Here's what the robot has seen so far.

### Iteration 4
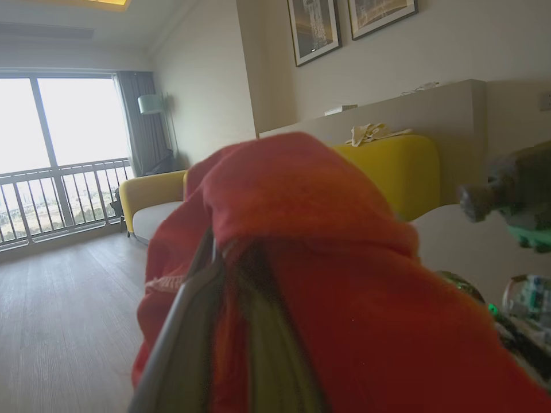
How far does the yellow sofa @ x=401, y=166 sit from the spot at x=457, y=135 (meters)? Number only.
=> 0.32
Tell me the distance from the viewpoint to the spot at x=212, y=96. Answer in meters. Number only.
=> 2.62
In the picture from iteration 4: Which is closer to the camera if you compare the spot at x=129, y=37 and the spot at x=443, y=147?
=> spot at x=443, y=147

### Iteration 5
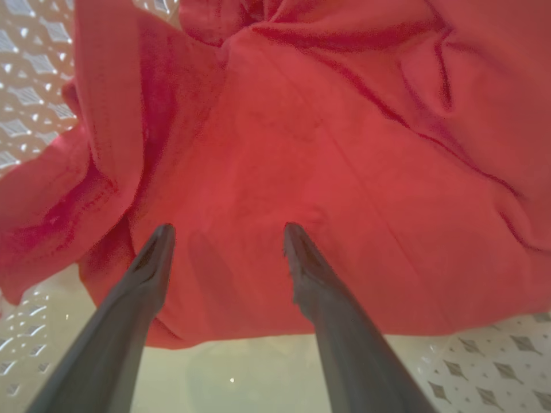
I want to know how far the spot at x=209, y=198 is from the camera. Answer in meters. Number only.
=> 0.12
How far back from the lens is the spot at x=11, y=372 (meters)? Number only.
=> 0.12
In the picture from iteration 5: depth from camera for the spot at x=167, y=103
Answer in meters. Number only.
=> 0.11
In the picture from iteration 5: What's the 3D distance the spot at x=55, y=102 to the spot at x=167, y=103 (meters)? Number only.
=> 0.04
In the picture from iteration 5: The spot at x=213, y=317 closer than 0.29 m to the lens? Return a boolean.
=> true
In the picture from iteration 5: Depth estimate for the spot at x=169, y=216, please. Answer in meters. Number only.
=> 0.13
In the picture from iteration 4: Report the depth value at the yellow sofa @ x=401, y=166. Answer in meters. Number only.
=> 1.30
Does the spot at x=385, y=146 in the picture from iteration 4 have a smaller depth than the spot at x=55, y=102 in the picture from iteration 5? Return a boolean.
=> false
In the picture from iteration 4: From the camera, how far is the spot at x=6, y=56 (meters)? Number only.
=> 2.32
